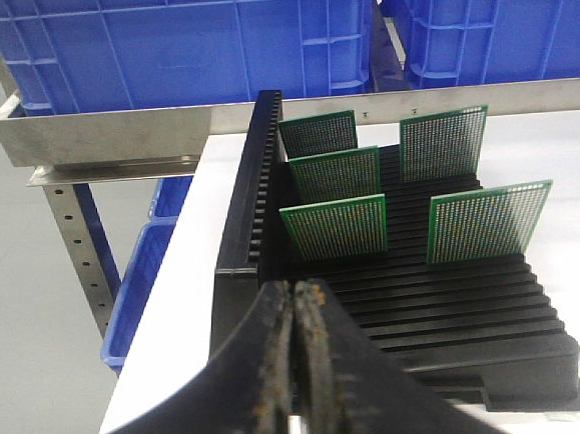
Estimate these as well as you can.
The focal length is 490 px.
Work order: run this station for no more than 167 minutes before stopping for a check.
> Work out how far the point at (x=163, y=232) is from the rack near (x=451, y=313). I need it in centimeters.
83.9 centimetres
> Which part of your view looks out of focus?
The gripper at the bottom
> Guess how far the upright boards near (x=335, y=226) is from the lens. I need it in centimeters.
29.9 centimetres
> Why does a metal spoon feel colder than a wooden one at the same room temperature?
Metal conducts heat away from your skin faster than wood does.
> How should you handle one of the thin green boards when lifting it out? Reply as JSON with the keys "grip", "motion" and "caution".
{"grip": "hold the board lightly by its edges", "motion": "pull it straight up out of its slot", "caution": "do not bend it or knock the neighbouring boards"}
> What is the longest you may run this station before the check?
You may run it for at most 167 minutes before the check.
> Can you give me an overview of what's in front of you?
A black slotted rack sits on a white surface, with five thin green boards full of small holes standing upright in it. Behind it are large blue containers on a metal frame, and another blue container is lower down on the left. Part of a dark, blurry gripper shows at the bottom of the view.
